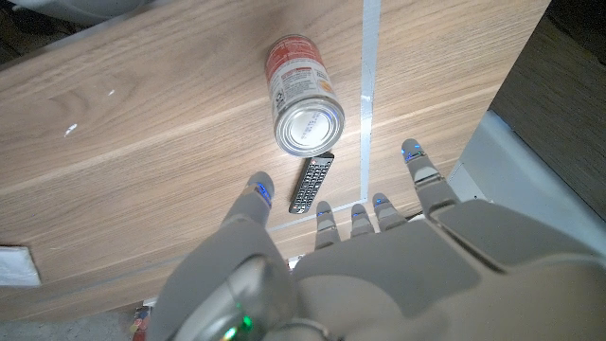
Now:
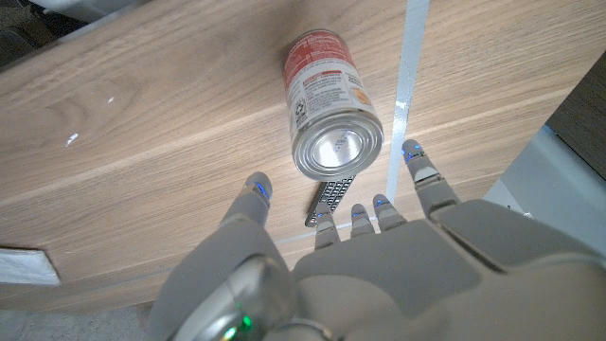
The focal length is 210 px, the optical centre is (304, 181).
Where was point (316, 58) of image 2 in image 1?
[292, 57]
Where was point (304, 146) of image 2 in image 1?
[283, 126]
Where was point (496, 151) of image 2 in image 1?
[449, 139]
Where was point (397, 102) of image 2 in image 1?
[362, 96]
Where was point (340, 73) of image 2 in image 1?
[310, 69]
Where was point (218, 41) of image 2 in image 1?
[209, 42]
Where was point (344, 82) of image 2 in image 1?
[312, 76]
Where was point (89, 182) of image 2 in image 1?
[83, 172]
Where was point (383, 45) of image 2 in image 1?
[346, 48]
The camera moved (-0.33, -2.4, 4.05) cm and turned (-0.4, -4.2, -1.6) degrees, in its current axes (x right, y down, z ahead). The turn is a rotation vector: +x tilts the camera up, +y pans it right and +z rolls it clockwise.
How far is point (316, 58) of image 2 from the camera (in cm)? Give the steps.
Same point in image 1: (292, 57)
Lens distortion: small, but non-square pixels can throw off triangulation
Estimated depth ≈ 15.9 cm
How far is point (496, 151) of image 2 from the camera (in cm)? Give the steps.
Same point in image 1: (449, 139)
Lens distortion: small
Without the rotation = (449, 139) rotated by (0.4, 4.2, 1.6) degrees = (474, 140)
Parallax in x = 474 − 496 = -22 px
Pixels from centre = 474 − 304 = 170 px
Depth = (focal length × move right − pixels from centre × move ahead) / parallax = (210 × (-0.33) − 170 × 4.05) / (-22) = (-69.3 − 688.5) / (-22) = -757.8 / (-22) = 34.4 cm
